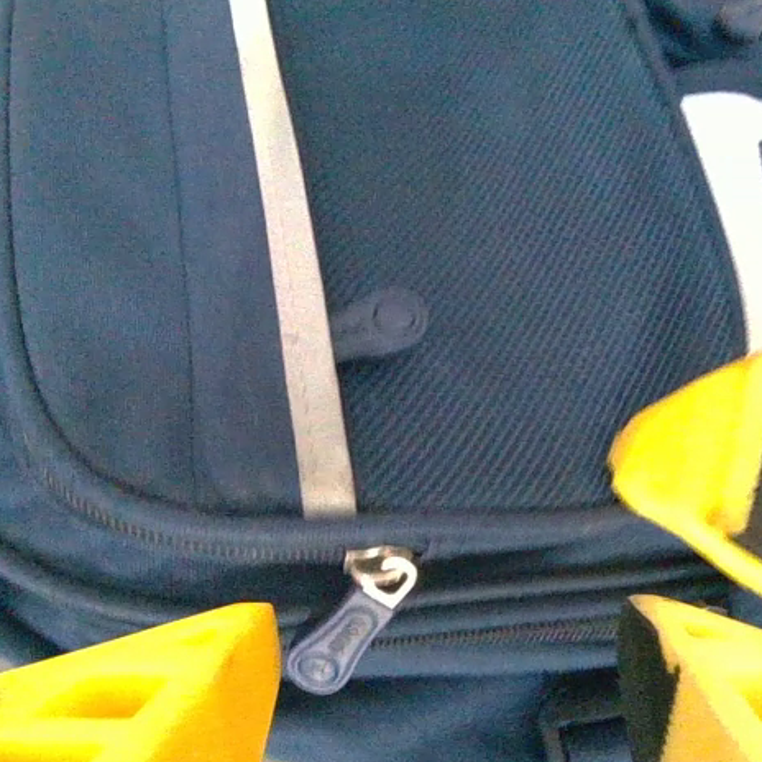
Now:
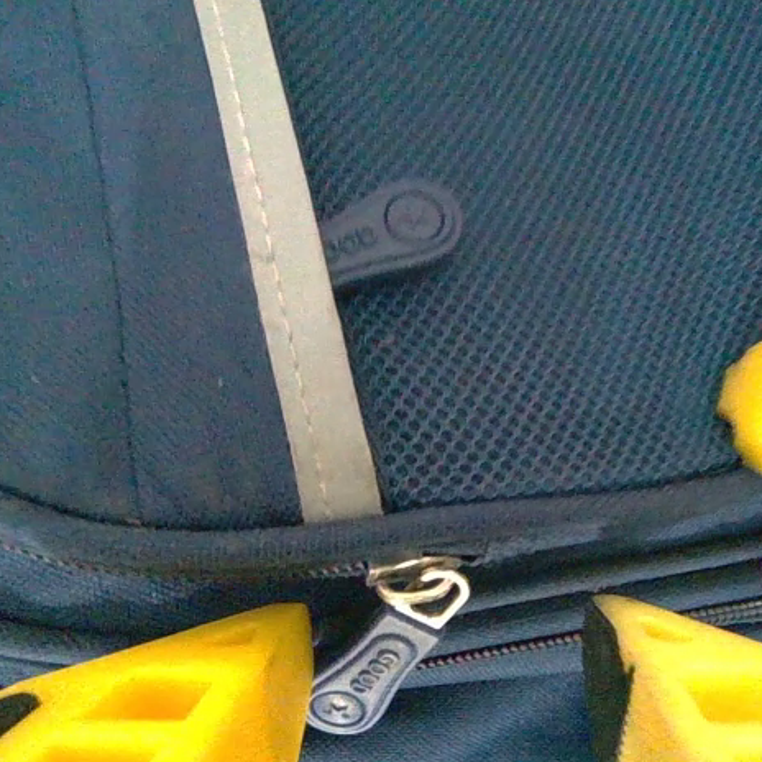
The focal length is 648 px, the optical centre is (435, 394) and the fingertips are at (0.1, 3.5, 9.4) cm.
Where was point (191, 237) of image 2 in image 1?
[244, 324]
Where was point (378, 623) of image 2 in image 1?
[350, 598]
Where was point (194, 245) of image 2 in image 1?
[245, 329]
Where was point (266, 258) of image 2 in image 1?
[292, 340]
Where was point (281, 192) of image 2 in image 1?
[305, 295]
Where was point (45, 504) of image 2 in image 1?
[135, 493]
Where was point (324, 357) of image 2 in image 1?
[326, 406]
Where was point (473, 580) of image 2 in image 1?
[422, 568]
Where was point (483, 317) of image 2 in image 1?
[438, 388]
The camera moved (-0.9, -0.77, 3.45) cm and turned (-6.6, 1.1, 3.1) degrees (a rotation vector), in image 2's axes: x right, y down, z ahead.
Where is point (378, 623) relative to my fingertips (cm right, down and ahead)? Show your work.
Match in image 1: (350, 598)
Lens distortion: small
Corrected for the turn = (350, 598) rotated by (6.6, -1.1, -3.1) degrees = (349, 523)
Parallax in y = 523 − 623 = -100 px
Pixels from centre = 523 − 394 = 129 px
Depth = (focal length × move down − pixels from centre × move ahead) / parallax = (648 × (-0.77) − 129 × 3.45) / (-100) = (-498.96 − 445.05) / (-100) = -944.01 / (-100) = 9.4 cm
Right of the camera = (x − centre x) × depth / focal length = (378 − 435) × 9.4 / 648 = -0.8 cm
Down from the camera = (y − centre y) × depth / focal length = (623 − 394) × 9.4 / 648 = 3.3 cm
Offset = (right, down, depth) − fingertips = (-0.8, 3.3, 9.4) − (0.1, 3.5, 9.4) = (-0.9, -0.2, 0.0) cm
Between the fingers? yes
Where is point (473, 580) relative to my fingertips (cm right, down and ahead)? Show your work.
Match in image 1: (422, 568)
Lens distortion: small
Corrected for the turn = (422, 568) rotated by (6.6, -1.1, -3.1) degrees = (417, 491)
Parallax in y = 491 − 580 = -89 px
Pixels from centre = 491 − 394 = 97 px
Depth = (focal length × move down − pixels from centre × move ahead) / parallax = (648 × (-0.77) − 97 × 3.45) / (-89) = (-498.96 − 334.65) / (-89) = -833.61 / (-89) = 9.4 cm
Right of the camera = (x − centre x) × depth / focal length = (473 − 435) × 9.4 / 648 = 0.6 cm
Down from the camera = (y − centre y) × depth / focal length = (580 − 394) × 9.4 / 648 = 2.7 cm
Offset = (right, down, depth) − fingertips = (0.6, 2.7, 9.4) − (0.1, 3.5, 9.4) = (0.5, -0.8, 0.0) cm
Between the fingers? yes
